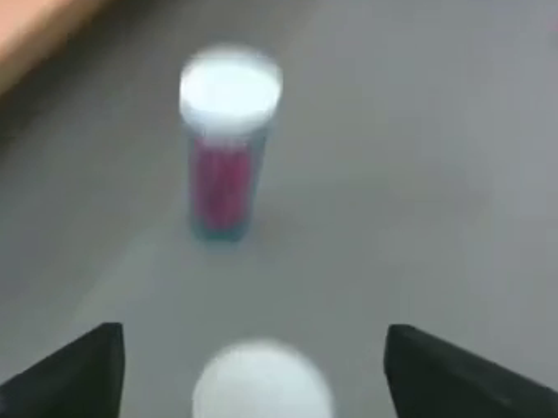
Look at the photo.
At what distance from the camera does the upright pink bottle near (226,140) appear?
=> 0.148 m
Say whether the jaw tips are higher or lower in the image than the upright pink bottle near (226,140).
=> lower
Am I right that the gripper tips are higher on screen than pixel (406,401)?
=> yes
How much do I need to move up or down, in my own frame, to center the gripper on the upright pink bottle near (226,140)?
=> 0.034 m up
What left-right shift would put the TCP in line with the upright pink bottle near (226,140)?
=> 0.006 m left
